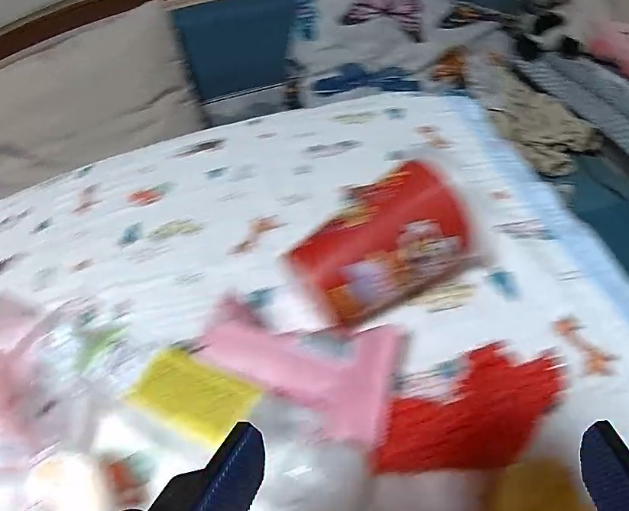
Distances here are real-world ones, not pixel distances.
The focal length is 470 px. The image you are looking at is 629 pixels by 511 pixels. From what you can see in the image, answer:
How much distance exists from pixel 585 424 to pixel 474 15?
3.901 ft

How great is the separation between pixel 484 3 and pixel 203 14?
30.29 inches

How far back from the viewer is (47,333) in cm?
26.7

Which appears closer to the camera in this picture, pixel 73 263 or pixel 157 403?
pixel 157 403

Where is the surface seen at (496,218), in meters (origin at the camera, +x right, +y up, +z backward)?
(0.147, 0.033, -0.364)

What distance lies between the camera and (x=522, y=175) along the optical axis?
0.410 metres

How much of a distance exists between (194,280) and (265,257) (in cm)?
5.7

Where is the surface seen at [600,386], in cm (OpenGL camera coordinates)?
(16.9, -7.8, -23.6)

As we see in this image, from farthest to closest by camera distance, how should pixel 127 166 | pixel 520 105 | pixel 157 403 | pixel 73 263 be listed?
pixel 520 105
pixel 127 166
pixel 73 263
pixel 157 403

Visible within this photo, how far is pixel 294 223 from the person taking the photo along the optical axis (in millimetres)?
384

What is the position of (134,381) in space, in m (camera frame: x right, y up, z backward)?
(-0.092, -0.059, -0.217)

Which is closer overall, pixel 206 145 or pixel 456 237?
pixel 456 237

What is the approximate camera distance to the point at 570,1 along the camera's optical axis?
1005mm

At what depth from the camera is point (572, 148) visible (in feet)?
3.177

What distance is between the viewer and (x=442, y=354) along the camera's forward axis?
0.272 metres

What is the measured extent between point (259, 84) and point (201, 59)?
172 mm

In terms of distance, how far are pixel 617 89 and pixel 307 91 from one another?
0.746 meters

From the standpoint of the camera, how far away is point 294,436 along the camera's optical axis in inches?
7.56

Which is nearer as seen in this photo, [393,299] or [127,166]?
[393,299]

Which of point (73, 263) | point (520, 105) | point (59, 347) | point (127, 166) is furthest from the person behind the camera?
point (520, 105)

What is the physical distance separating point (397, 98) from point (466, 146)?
14.2 cm

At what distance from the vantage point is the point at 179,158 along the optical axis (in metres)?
0.500

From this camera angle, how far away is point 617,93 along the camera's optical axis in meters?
0.894
